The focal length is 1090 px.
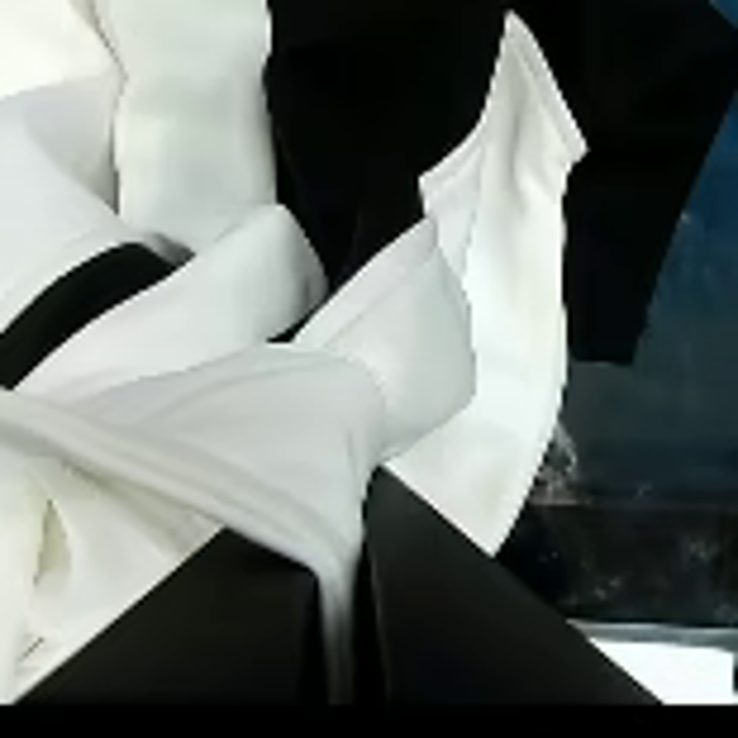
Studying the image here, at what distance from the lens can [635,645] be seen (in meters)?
0.396

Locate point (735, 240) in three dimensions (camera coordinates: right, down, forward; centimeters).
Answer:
(12.0, -4.2, 36.1)

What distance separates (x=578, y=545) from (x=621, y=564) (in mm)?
17

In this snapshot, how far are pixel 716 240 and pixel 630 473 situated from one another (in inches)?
3.33

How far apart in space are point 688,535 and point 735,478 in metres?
0.026

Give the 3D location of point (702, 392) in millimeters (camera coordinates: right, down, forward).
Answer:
(113, 8, 375)

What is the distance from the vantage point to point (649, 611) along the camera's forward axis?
39.5 cm

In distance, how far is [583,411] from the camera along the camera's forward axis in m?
0.376

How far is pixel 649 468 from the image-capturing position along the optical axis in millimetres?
382

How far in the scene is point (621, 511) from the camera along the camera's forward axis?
386mm

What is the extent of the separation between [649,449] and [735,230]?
0.079 metres

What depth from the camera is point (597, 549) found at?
0.390 metres

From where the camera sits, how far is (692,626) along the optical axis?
39.5 centimetres

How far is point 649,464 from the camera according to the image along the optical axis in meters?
0.382

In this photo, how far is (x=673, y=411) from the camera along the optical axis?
0.377m

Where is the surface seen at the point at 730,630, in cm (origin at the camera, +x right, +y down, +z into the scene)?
(12.9, 9.4, 39.5)
